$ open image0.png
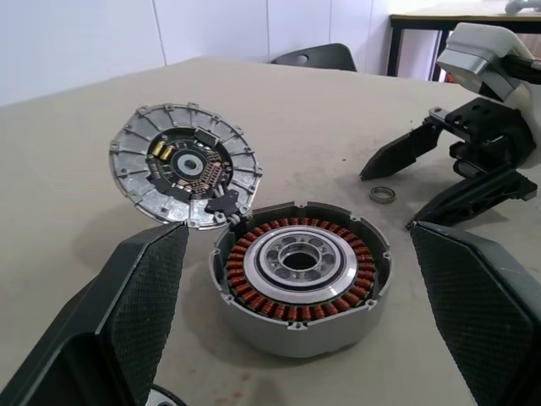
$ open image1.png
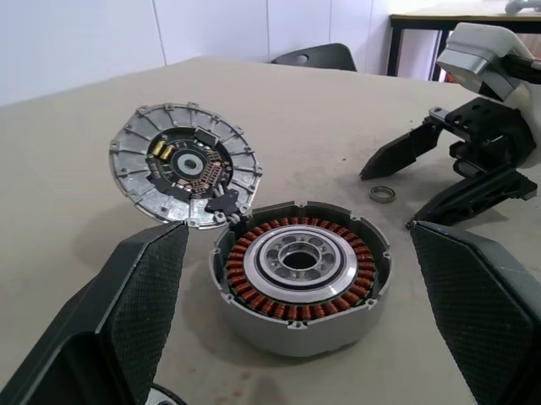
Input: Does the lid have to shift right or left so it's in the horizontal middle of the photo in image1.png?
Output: right
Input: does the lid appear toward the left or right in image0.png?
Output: left
